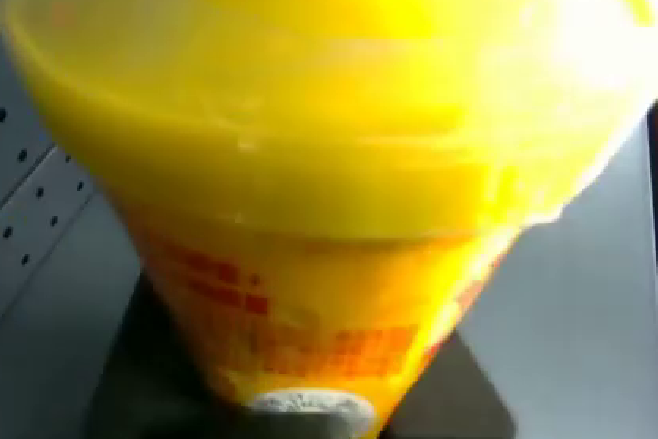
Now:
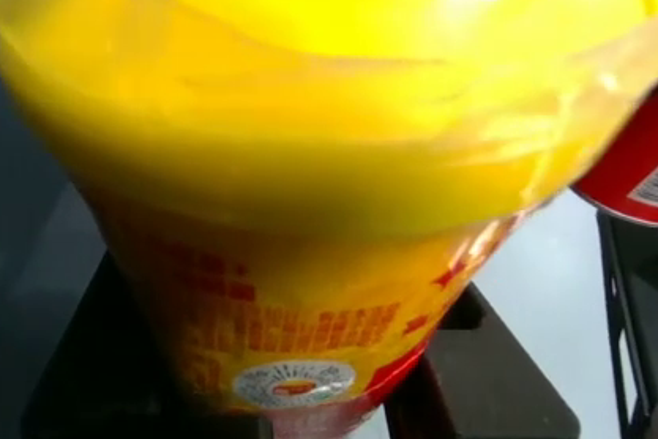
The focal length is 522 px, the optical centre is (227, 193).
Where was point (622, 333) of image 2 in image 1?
out of view
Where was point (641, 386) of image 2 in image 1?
out of view
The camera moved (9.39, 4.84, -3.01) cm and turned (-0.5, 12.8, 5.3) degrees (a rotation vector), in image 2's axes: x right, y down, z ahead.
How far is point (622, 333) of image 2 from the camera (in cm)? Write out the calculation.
Match in image 1: out of view, so can't triangulate
Depth by eye ≈ 40.6 cm
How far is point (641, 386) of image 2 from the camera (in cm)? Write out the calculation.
Match in image 1: out of view, so can't triangulate
Depth by eye ≈ 38.2 cm
